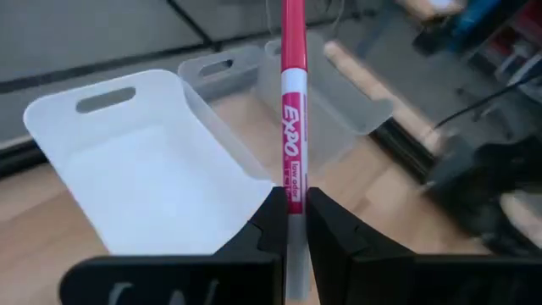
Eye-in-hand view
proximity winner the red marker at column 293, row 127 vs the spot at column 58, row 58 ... the red marker at column 293, row 127
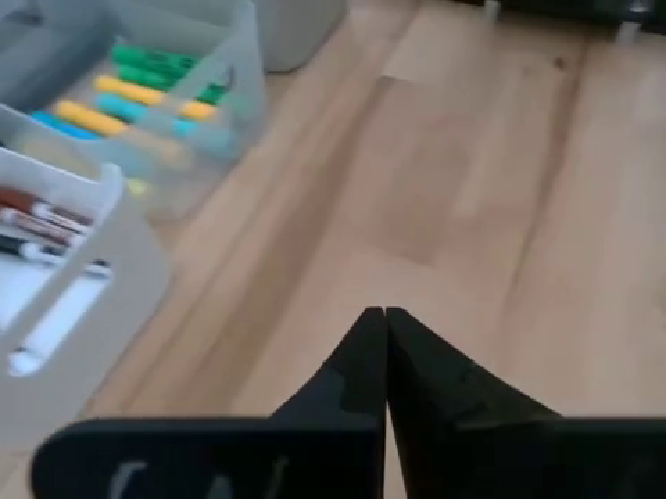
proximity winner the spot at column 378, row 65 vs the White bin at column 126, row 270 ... the White bin at column 126, row 270
